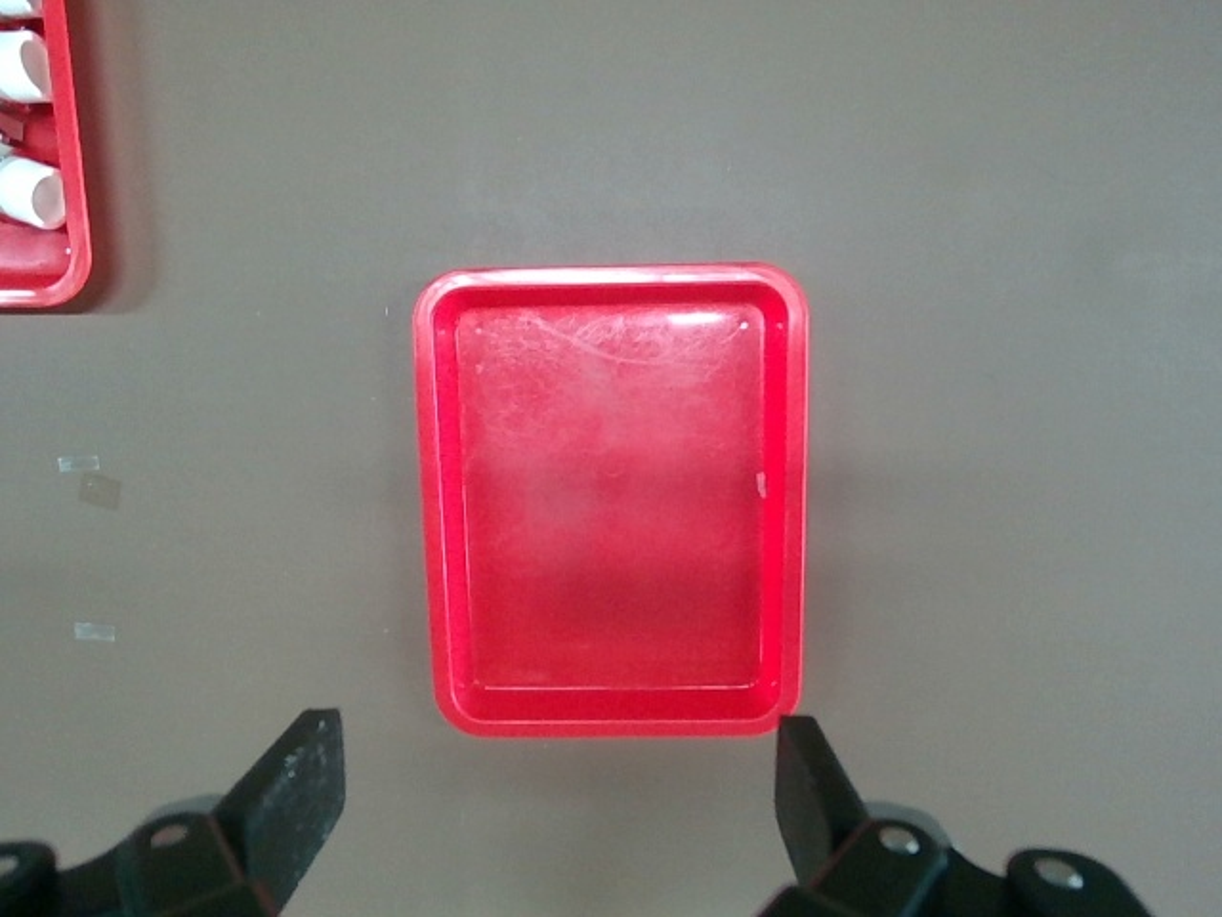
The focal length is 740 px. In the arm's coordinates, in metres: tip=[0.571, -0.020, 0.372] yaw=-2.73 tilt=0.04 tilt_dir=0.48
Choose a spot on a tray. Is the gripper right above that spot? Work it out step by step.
Tray: pixel (613, 411)
Going straight down, the gripper lands at: (614, 481)
Gap right in the picture: about 0.000 m
Gap up in the picture: about 0.051 m
Picture right, in the arm's axes = (cos(yaw), sin(yaw)) = (cos(-2.73), sin(-2.73)) = (-0.916, -0.400)
Picture up, in the arm's axes = (-sin(yaw), cos(yaw)) = (0.400, -0.916)
Move = gap right * picture right + gap up * picture up = 0.000 * (-0.916, -0.400) + 0.051 * (0.400, -0.916) = (0.020, -0.047) m
Goal = tip + move = (0.571, -0.020) + (0.020, -0.047) = (0.591, -0.067) m
Length of the move = sqrt(0.020^2 + (-0.047)^2) = 0.051 m
Lined up (within 0.02 m)? 0.051 >= 0.02, so no
